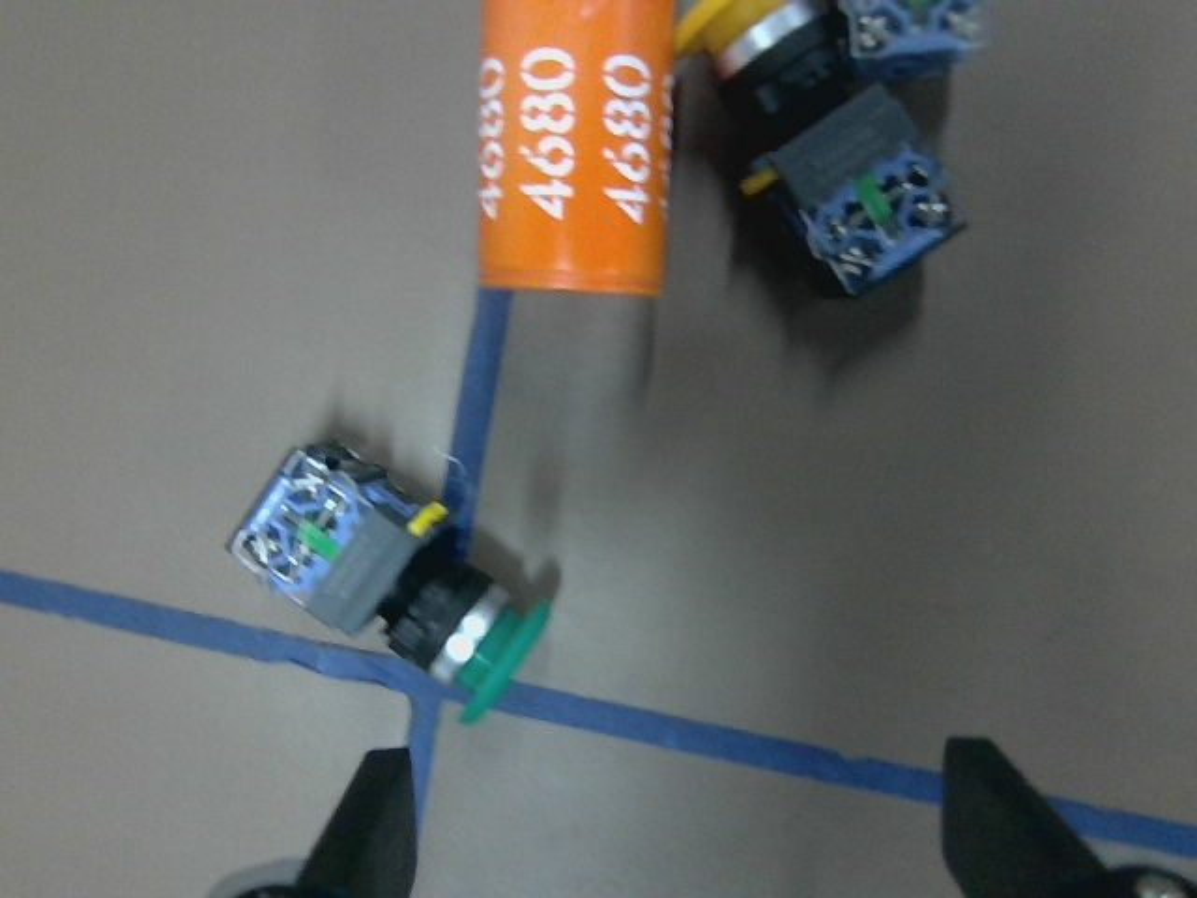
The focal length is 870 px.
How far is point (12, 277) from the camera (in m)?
0.245
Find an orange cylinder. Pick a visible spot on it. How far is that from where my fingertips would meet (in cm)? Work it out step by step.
Where the fingertips would meet: pixel (670, 763), depth ≈ 16.0 cm
Orange cylinder: pixel (575, 75), depth ≈ 19.0 cm
Forward = object depth - fingertip depth = 19.0 - 16.0 = 3.0 cm
Right of the fingertips ≈ -1.9 cm
Down from the fingertips ≈ -14.0 cm
Distance = √(forward² + right² + down²) = √(3.0² + (-1.9)² + (-14.0)²) = 14.4 cm
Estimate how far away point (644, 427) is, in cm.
24.5
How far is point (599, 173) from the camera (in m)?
0.193
